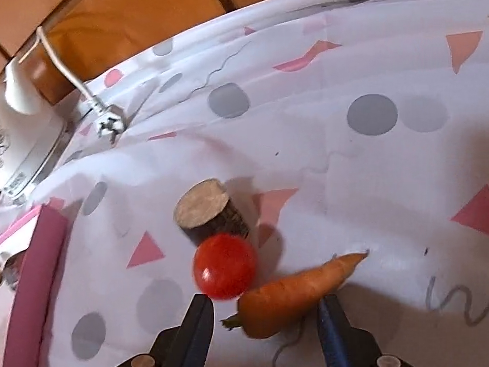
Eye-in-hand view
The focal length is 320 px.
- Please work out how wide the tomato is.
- The true width of the tomato is 2.8cm.
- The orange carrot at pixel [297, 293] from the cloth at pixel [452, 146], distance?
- Measured in 3D, the distance from the orange carrot to the cloth is 10.7cm.
